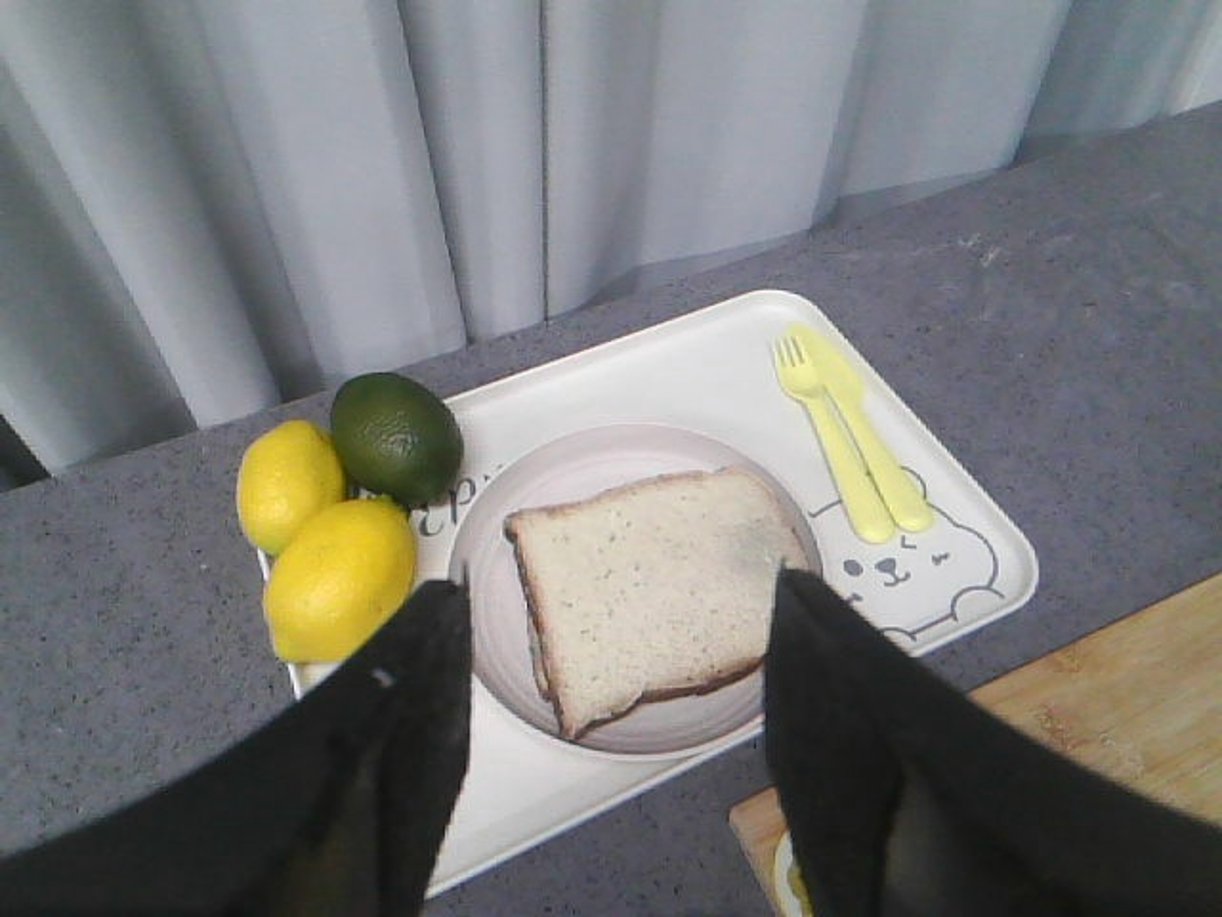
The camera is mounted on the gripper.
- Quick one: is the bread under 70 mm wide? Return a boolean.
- False
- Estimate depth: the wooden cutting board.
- 446 mm.
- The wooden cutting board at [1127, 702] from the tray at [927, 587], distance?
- 103 mm.
